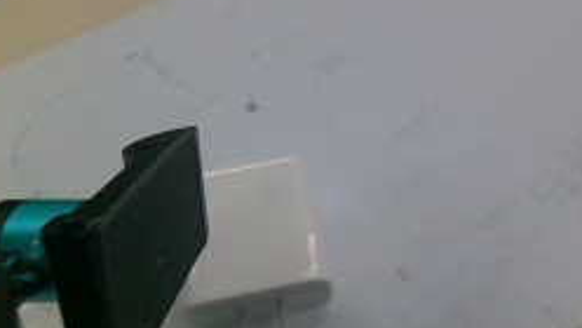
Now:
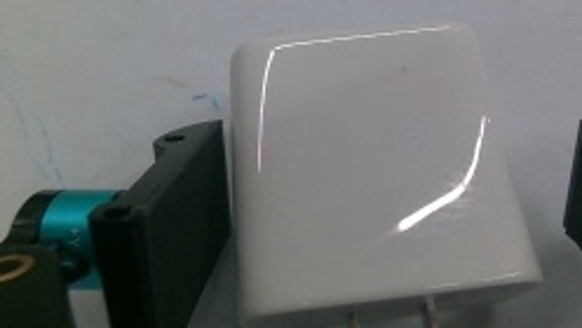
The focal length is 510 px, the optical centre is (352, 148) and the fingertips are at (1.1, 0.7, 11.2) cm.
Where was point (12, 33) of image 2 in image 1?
[48, 178]
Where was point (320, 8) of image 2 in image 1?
[232, 146]
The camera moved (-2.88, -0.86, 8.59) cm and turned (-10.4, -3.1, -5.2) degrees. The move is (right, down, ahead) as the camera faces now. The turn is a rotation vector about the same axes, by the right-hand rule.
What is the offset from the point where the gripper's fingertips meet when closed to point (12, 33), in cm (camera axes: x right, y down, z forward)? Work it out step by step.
Match in image 1: (48, 178)
Lens distortion: small
With the camera's turn undone = (48, 178) rotated by (10.4, 3.1, 5.2) degrees = (84, 60)
Disparity in x = 84 - 12 = 72 px
Pixels from centre = 84 - 352 = -268 px
Depth = (focal length * move right - pixels from centre * move ahead) / disparity = (510 * (-2.88) - (-268) * 8.59) / 72 = (-1468.8 - (-2302.12)) / 72 = 833.32 / 72 = 11.6 cm
Right of the camera = (x - centre x) * depth / focal length = (12 - 352) * 11.6 / 510 = -7.7 cm
Down from the camera = (y - centre y) * depth / focal length = (33 - 148) * 11.6 / 510 = -2.6 cm
From the fingertips = (right, down, depth) - fingertips = (-7.7, -2.6, 11.6) - (1.1, 0.7, 11.2) = (-8.8, -3.3, 0.4) cm
If I closed now, would that point be between the fingertips? no
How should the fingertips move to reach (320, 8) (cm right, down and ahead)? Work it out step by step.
Match in image 1: (232, 146)
Lens distortion: small
With the camera's turn undone = (232, 146) rotated by (10.4, 3.1, 5.2) degrees = (264, 43)
Disparity in x = 264 - 320 = -56 px
Pixels from centre = 264 - 352 = -88 px
Depth = (focal length * move right - pixels from centre * move ahead) / disparity = (510 * (-2.88) - (-88) * 8.59) / (-56) = (-1468.8 - (-755.92)) / (-56) = -712.88 / (-56) = 12.7 cm
Right of the camera = (x - centre x) * depth / focal length = (320 - 352) * 12.7 / 510 = -0.8 cm
Down from the camera = (y - centre y) * depth / focal length = (8 - 148) * 12.7 / 510 = -3.5 cm
From the fingertips = (right, down, depth) - fingertips = (-0.8, -3.5, 12.7) - (1.1, 0.7, 11.2) = (-1.9, -4.2, 1.5) cm
If I closed now, would that point be between the fingertips? no
